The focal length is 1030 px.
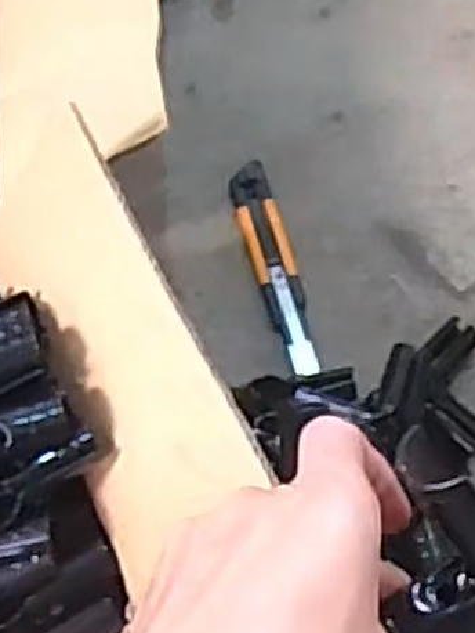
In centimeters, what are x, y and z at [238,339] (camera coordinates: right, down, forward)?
(0.1, 1.7, 77.6)

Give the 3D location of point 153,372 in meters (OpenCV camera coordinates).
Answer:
(-0.045, 0.030, 0.560)

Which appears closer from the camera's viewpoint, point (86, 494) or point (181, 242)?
point (86, 494)

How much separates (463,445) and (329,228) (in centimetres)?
20.2

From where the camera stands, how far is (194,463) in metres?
0.55

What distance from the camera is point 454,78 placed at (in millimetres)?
848

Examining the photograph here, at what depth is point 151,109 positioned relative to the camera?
0.62 meters

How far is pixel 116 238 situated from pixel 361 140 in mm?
338

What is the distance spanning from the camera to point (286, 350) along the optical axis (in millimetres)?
775

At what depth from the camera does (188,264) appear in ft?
2.59

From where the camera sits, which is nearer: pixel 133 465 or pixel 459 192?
pixel 133 465

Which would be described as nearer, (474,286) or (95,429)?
(95,429)

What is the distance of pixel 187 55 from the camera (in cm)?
87.2

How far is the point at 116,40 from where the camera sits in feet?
2.08

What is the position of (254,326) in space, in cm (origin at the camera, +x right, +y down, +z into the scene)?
(1.3, 0.8, 78.1)

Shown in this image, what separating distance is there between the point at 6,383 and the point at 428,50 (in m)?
0.48

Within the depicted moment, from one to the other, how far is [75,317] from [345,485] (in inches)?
12.93

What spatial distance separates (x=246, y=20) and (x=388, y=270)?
0.853 ft

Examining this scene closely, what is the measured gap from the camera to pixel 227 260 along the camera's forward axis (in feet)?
2.60

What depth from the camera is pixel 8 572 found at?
57.1cm

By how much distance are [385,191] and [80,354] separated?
32.8 centimetres
